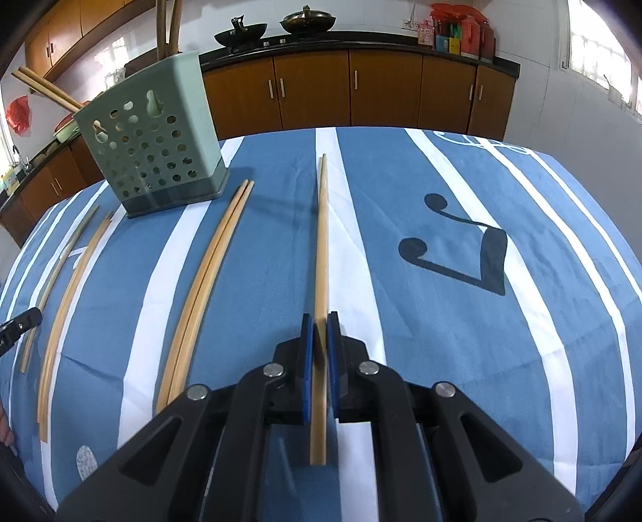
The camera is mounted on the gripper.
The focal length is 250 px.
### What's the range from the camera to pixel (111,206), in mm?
245 mm

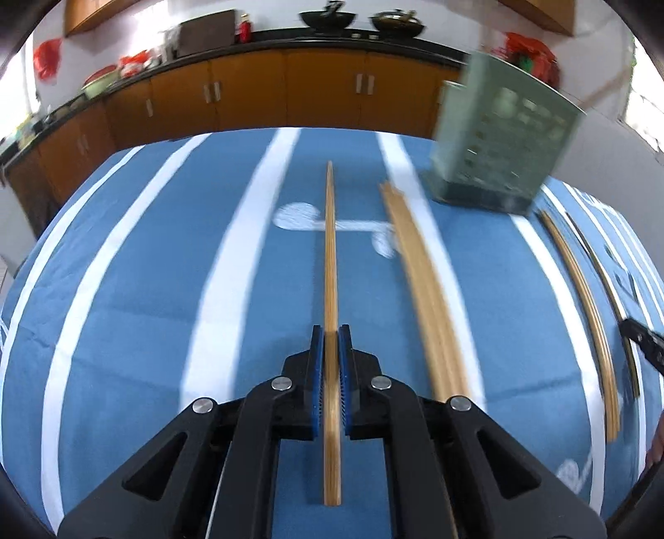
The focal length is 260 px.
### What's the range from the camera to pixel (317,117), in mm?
1153 mm

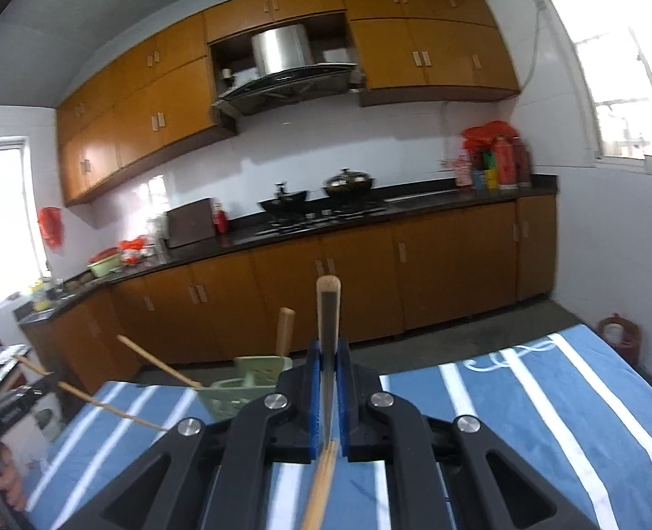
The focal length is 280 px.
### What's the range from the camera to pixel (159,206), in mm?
1948 mm

